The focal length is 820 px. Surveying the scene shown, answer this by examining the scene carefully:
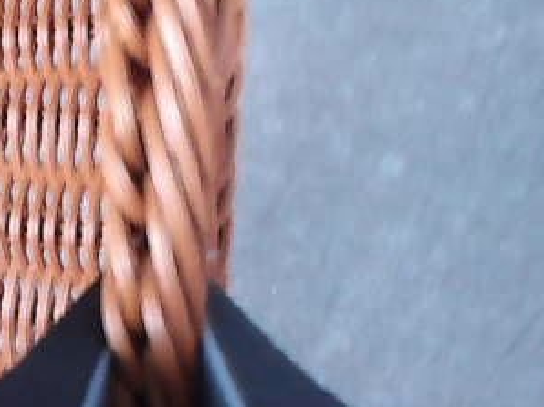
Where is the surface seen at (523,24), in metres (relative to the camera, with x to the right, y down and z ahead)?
(0.119, -0.086, 0.408)

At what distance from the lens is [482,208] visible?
0.389 metres

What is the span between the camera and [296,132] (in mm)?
407

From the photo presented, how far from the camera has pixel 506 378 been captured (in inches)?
14.60

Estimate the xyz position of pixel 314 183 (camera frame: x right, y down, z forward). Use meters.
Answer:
(0.020, -0.010, 0.400)

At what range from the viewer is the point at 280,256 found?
1.287 ft

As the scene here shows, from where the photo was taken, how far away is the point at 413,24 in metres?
0.414

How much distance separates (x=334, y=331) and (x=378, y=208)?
0.197 feet

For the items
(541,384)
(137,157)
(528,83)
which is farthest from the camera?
(528,83)

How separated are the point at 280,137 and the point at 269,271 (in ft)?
0.216

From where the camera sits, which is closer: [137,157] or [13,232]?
[137,157]

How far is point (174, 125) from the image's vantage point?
0.096 m

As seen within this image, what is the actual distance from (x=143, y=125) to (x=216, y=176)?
0.046 ft

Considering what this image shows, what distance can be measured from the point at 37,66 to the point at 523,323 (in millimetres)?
267

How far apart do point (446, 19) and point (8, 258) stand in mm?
295

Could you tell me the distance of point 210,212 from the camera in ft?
0.332

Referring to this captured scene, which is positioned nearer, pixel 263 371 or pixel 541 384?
pixel 263 371

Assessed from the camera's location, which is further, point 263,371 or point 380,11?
point 380,11

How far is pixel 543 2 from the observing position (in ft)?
1.344

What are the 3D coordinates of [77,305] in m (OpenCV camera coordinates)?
(-0.027, 0.014, 0.112)

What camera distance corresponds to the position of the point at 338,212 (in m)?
0.395

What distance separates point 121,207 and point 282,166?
0.308 m

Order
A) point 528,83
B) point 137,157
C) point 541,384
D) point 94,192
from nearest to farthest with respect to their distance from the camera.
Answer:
1. point 137,157
2. point 94,192
3. point 541,384
4. point 528,83
